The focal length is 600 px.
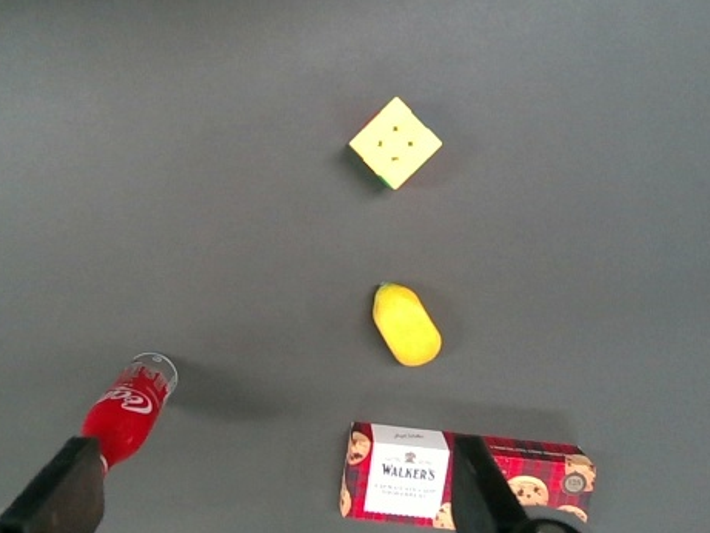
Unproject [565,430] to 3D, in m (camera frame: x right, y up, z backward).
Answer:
(0.213, -0.167, -0.627)

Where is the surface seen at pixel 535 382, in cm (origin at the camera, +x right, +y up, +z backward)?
(17.9, -11.6, -61.3)

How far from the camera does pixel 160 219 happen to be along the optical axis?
0.552m

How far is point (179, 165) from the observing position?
543 millimetres

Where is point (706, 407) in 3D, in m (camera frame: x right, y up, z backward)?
(0.354, -0.142, -0.632)

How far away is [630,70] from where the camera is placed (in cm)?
55.6

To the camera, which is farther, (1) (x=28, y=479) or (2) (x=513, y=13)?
(1) (x=28, y=479)

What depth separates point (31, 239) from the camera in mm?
547

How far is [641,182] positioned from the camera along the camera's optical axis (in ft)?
1.899

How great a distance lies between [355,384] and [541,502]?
212 millimetres

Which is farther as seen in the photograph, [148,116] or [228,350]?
[228,350]

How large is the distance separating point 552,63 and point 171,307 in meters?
0.425

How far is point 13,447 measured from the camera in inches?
23.22

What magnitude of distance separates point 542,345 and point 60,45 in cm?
54.1

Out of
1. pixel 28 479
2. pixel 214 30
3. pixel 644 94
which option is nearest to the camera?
pixel 214 30

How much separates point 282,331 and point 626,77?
40.0 centimetres

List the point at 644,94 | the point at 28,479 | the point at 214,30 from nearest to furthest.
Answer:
the point at 214,30
the point at 644,94
the point at 28,479

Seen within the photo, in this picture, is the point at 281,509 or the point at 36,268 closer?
the point at 36,268

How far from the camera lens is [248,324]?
0.580 m

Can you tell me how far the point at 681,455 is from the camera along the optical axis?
64.1 cm

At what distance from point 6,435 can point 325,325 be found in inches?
13.71

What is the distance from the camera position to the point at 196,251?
561mm

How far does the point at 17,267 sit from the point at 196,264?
0.175 meters
